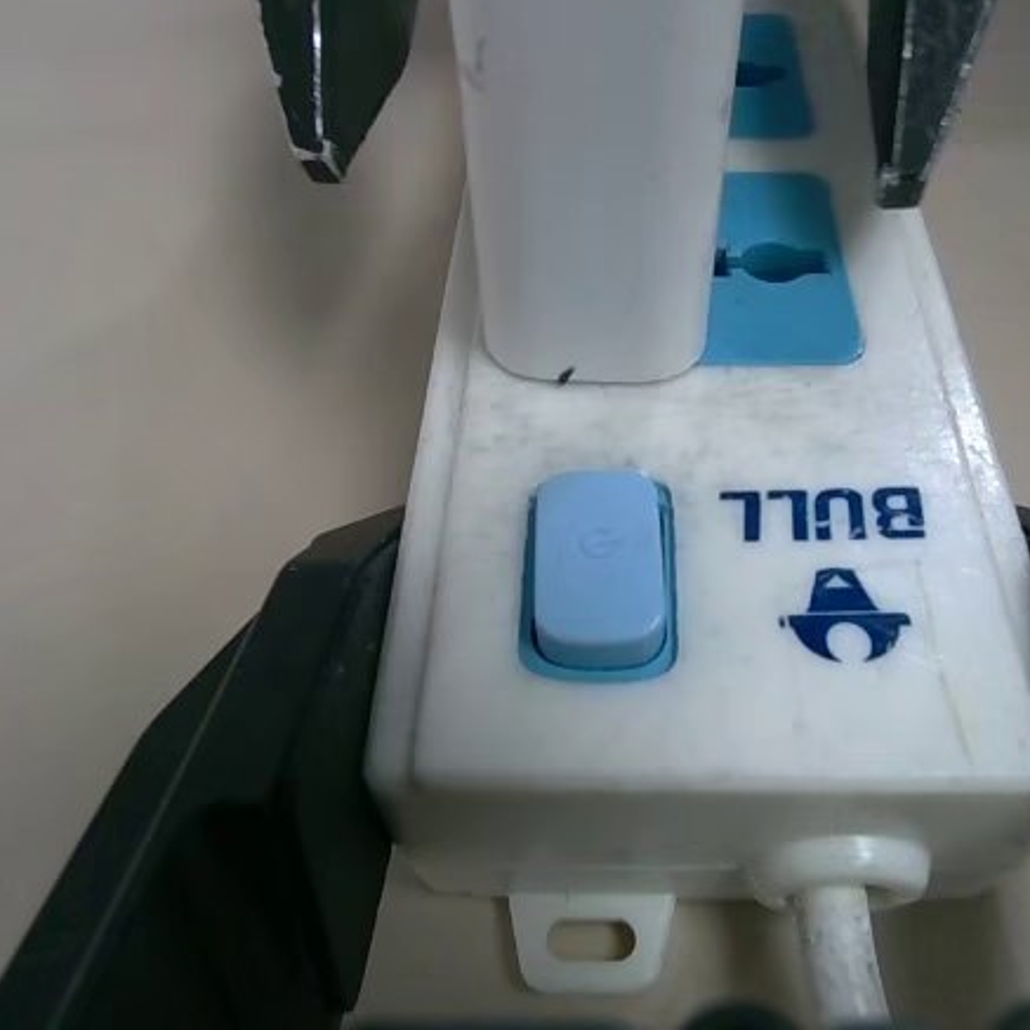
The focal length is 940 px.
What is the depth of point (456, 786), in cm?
7.0
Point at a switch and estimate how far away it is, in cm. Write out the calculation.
Position in the image: (599, 595)
Endpoints: (532, 574), (664, 567)
Apparent span = sqrt((664 - 532)**2 + (574 - 567)**2) = 132 px
Real span ~ 1.1 cm
Depth = focal length * real span / apparent span = 940 * 1.1 / 132 = 7.8 cm
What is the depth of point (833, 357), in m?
0.096
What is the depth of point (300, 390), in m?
0.130
